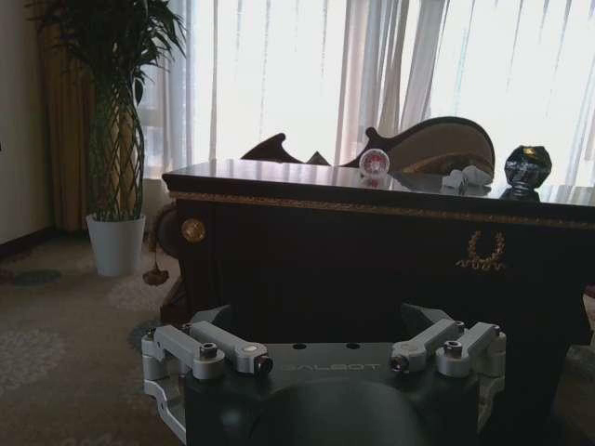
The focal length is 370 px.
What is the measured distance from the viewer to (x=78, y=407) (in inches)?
46.65

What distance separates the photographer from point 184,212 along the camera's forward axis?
2.149 feet

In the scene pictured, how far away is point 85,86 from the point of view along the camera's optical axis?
263.3 centimetres

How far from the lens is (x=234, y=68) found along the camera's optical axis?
2.745 metres

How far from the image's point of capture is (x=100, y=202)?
2.188 meters

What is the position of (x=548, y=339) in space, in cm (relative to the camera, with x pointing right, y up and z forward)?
(51.3, -23.2, 75.3)

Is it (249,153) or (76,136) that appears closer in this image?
(249,153)

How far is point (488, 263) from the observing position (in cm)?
69.7

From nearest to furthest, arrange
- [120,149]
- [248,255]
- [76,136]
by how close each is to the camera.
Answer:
[248,255], [120,149], [76,136]

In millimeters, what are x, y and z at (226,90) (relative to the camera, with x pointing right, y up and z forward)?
(-561, 1046, 2782)

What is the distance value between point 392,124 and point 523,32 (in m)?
1.196

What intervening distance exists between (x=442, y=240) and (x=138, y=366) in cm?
122.2

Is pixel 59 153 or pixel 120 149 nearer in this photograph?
pixel 120 149

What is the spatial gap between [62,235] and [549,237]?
324.8cm

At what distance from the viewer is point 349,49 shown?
2.738m

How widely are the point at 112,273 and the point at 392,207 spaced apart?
81.16 inches

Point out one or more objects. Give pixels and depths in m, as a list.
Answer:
- bottle (373,162): 0.837 m

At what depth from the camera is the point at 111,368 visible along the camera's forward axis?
54.60 inches
